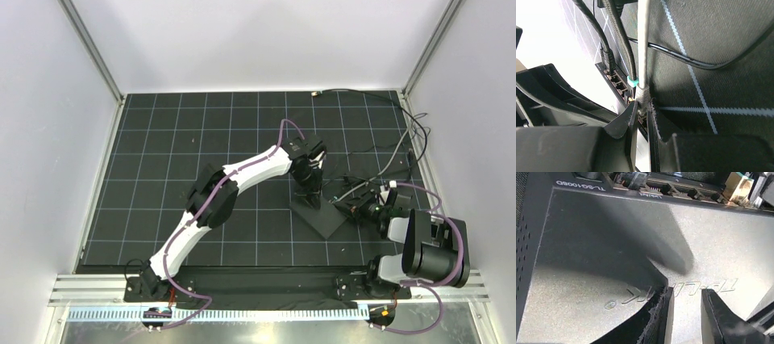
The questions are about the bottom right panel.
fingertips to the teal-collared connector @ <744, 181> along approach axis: 2.7 cm
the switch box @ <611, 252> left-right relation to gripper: left
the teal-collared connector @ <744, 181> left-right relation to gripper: right
